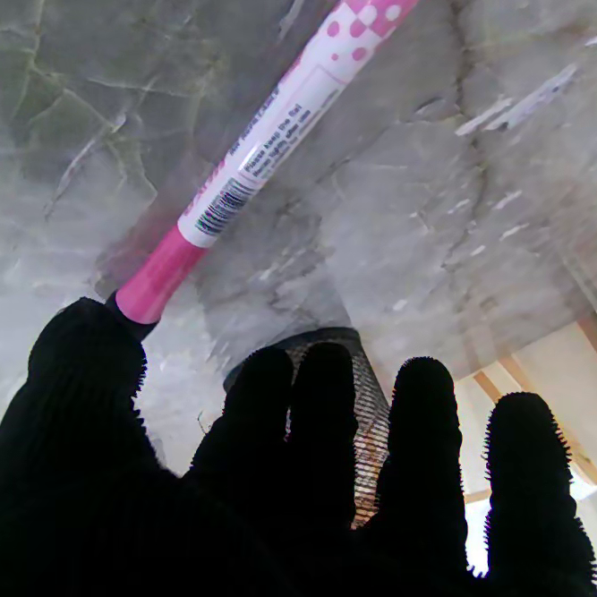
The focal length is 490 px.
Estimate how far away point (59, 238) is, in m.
0.128
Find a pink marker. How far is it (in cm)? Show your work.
Location: (224, 192)
Edge pixels: (246, 127), (284, 158)
Apparent span = √((284 − 246)² + (158 − 127)²) = 49 px
Physical span ≈ 1.1 cm
Depth = focal length × physical span ÷ apparent span = 490 × 1.1 ÷ 49 = 11.0 cm
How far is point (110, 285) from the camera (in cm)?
15.4
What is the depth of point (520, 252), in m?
0.251
